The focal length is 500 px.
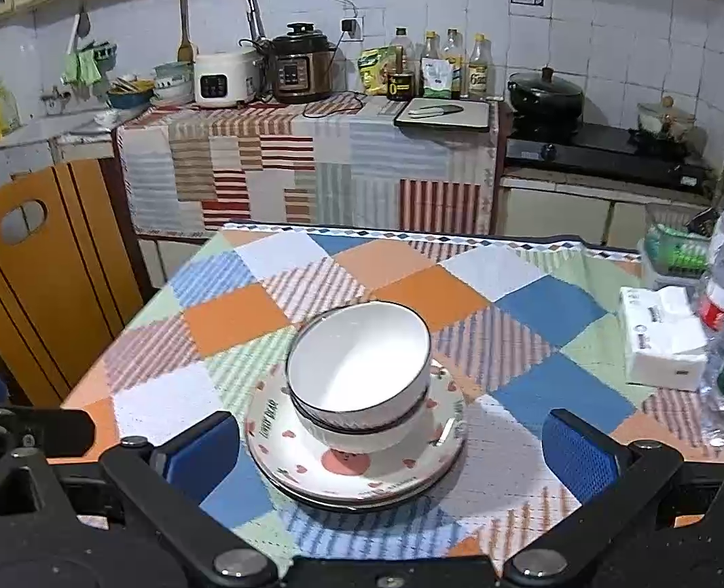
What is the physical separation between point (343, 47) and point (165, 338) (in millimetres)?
1481

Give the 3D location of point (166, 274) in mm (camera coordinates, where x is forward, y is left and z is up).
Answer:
(1941, 790, 80)

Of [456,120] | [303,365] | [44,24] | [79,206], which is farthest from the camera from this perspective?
[44,24]

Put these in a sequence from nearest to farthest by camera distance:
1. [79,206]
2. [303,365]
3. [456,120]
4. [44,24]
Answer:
[303,365] < [79,206] < [456,120] < [44,24]

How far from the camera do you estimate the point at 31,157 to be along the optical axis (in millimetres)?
1836

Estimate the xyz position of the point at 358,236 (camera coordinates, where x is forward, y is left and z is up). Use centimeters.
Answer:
(83.8, 0.6, 9.5)

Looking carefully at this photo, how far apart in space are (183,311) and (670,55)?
5.846 ft

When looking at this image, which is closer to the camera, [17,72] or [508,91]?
[508,91]

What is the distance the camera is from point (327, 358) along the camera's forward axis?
0.408 m

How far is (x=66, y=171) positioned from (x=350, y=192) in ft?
3.215

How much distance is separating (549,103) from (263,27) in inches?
43.63

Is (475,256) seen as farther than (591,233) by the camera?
No

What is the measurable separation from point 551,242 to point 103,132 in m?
1.651

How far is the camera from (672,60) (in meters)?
1.436

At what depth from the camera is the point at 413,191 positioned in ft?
5.030

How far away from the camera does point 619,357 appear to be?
0.550 metres

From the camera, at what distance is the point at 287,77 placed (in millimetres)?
1632

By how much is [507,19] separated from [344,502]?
67.11 inches

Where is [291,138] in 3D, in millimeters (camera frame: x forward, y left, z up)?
(1533, 225, 488)

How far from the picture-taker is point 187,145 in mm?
1626

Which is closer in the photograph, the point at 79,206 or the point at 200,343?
the point at 200,343

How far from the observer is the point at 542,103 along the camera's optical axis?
145.2 cm

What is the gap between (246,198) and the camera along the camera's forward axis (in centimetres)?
168.2
